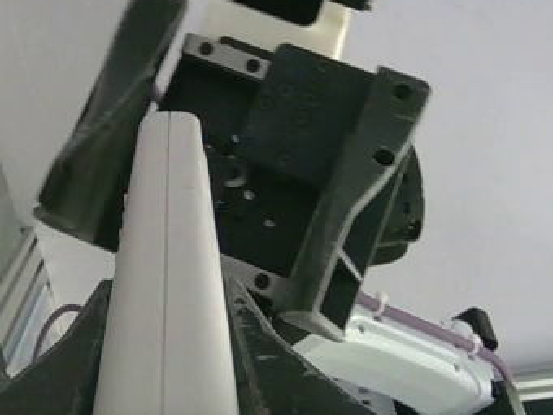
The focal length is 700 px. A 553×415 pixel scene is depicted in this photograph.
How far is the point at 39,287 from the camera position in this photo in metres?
0.778

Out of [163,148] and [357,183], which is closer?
[163,148]

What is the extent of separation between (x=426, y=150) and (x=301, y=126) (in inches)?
21.68

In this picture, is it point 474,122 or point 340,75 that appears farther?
point 474,122

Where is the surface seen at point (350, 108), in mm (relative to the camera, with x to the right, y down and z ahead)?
(27, -38, 277)

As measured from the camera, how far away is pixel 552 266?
871mm

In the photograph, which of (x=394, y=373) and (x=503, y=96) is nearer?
(x=394, y=373)

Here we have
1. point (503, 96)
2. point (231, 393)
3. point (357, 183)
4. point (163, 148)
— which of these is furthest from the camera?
point (503, 96)

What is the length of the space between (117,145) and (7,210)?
1.788 ft

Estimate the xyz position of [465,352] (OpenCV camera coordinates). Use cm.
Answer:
(12.9, 10.1, 51.1)

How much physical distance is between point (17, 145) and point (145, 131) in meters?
0.628

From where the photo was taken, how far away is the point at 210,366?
0.081 m

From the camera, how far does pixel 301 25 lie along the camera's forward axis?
299mm

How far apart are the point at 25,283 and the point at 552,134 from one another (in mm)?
592

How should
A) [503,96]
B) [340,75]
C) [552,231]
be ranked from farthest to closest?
[552,231], [503,96], [340,75]

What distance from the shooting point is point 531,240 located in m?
0.855

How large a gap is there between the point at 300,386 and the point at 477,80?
73.3cm

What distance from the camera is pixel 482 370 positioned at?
0.512m

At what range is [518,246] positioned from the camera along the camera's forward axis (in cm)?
85.6

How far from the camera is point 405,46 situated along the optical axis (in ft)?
2.475

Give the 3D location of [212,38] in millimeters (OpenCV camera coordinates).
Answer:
(-28, -71, 293)

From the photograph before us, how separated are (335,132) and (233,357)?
184mm

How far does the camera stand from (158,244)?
0.352 ft
